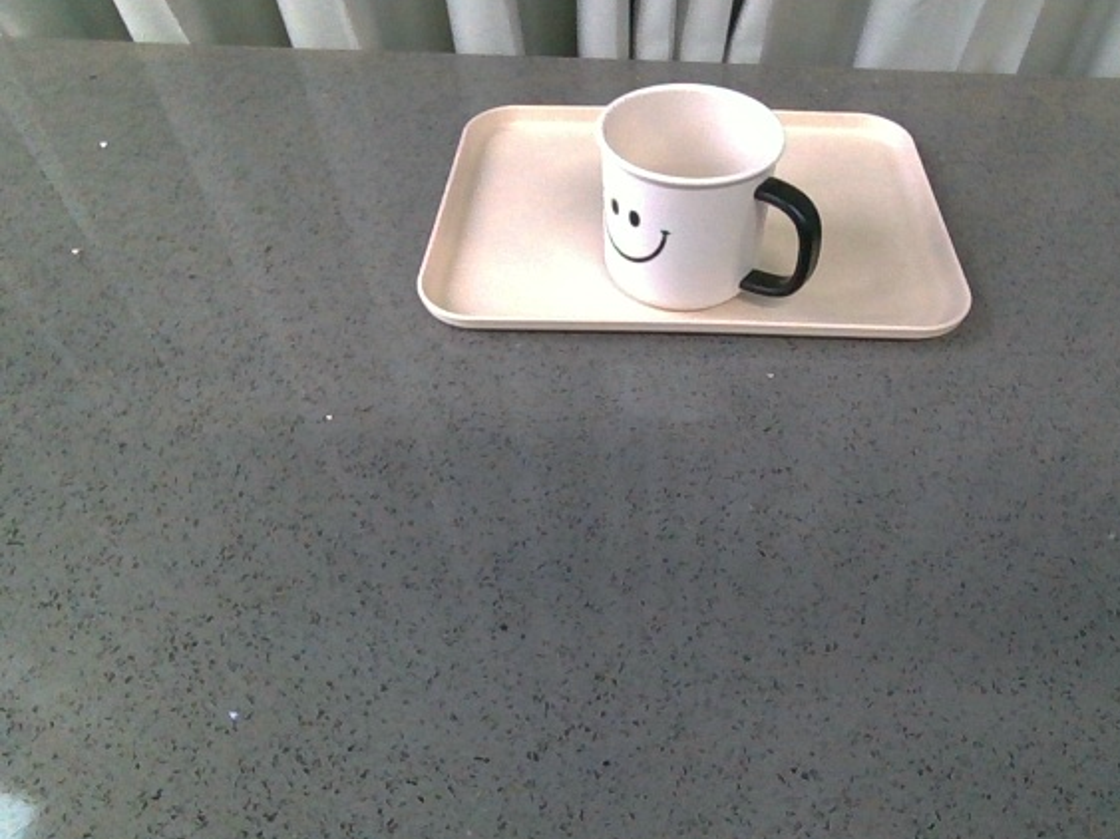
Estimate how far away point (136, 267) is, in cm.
46.2
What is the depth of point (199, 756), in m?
0.288
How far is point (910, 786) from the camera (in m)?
0.284
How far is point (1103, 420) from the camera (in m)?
0.402
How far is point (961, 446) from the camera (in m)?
0.386
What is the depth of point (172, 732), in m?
0.292
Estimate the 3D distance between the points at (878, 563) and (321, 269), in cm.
35.4
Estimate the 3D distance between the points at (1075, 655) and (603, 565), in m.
0.198
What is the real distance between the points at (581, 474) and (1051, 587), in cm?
21.4
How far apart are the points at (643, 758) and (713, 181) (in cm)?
26.7
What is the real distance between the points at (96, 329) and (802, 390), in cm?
38.9
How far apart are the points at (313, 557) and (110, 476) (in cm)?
11.4
